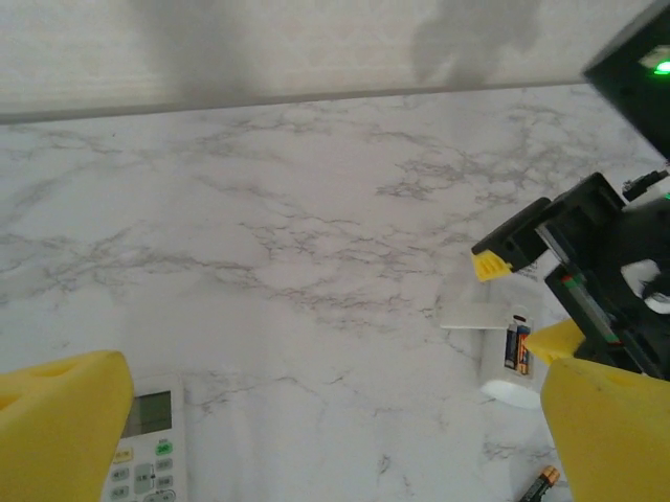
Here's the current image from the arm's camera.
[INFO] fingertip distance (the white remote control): 24.3 centimeters
